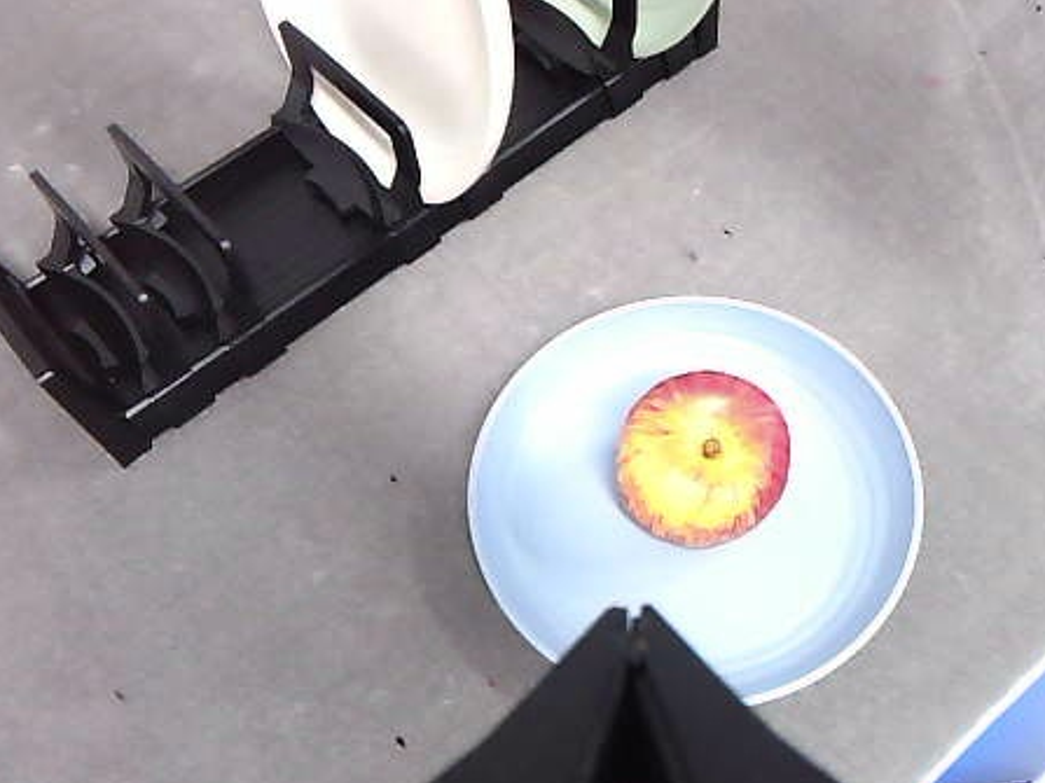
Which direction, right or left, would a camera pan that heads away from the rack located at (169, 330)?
right

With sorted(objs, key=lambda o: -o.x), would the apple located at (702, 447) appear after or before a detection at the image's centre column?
before

